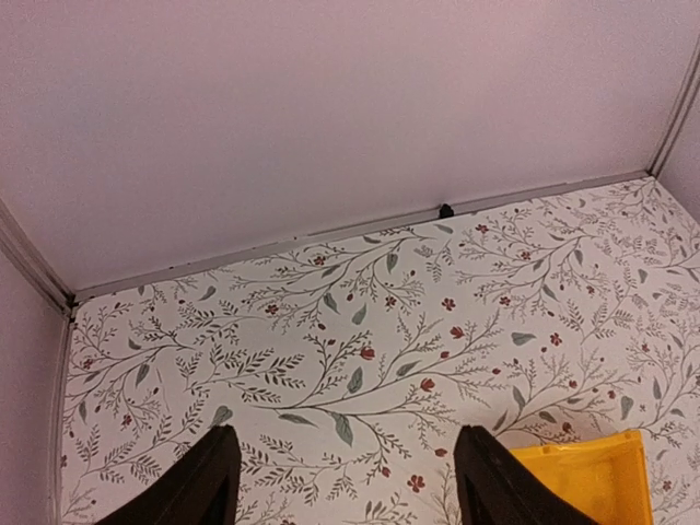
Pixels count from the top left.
The approach depth from the fingertips to the yellow bin at (598, 475) is about 10cm.
To line up with the yellow bin at (598, 475), the gripper must shift right.
In the gripper's camera frame, the direction toward the yellow bin at (598, 475) is down.
